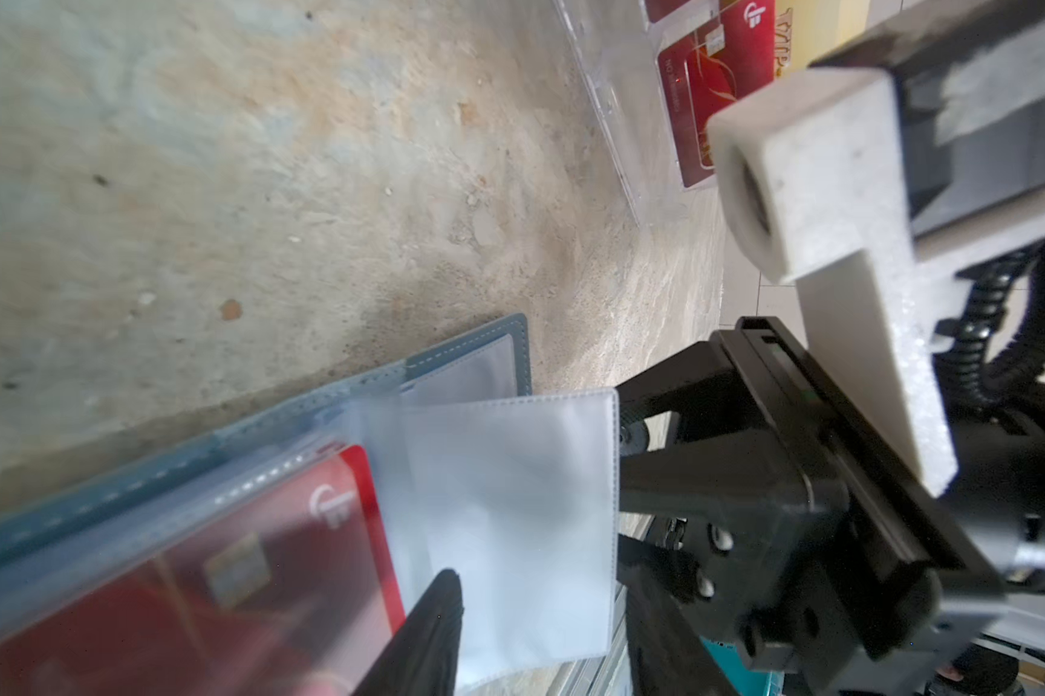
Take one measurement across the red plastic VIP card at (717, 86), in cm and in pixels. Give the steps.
True size ≈ 5.6 cm
Edge pixels: (665, 97), (774, 75)
Size in the image = √((774 − 665)² + (97 − 75)²) = 111 px
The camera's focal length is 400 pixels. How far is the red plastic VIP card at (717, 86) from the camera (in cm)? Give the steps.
Distance = focal length × true size / size in the image = 400 × 5.6 / 111 = 20.2 cm
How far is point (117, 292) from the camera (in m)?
0.065
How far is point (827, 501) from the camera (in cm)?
9.2
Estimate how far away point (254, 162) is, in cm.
8.0
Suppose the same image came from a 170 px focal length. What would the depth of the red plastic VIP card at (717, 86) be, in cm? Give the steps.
Distance = focal length × true size / size in the image = 170 × 5.6 / 111 = 8.6 cm
